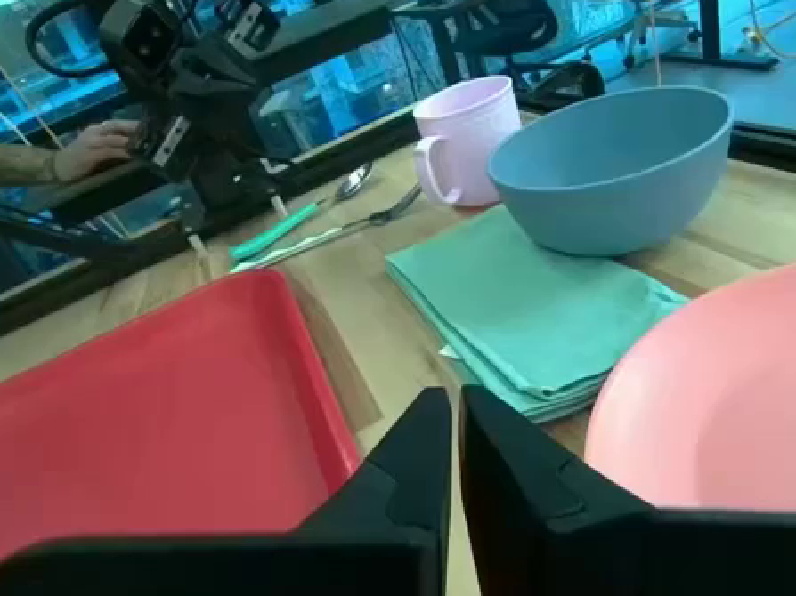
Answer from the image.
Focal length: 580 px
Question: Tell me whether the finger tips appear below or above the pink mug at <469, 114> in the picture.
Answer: Below

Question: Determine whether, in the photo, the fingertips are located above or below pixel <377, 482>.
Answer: Above

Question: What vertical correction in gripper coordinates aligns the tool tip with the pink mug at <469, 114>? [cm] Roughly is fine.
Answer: 4 centimeters up

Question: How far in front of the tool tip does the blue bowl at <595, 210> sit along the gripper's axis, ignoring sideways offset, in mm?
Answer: 226 millimeters

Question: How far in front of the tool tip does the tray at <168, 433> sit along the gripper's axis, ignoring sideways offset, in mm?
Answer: 231 millimeters

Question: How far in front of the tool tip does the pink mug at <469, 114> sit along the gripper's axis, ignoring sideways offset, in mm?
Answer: 373 millimeters

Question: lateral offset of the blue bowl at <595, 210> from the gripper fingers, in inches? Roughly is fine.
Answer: 4 inches right

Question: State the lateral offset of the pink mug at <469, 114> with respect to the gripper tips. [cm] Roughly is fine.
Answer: 5 centimeters right

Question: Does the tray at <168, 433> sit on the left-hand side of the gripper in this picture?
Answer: Yep

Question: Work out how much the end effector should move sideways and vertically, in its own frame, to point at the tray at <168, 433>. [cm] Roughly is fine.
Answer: 16 centimeters left; 15 centimeters down

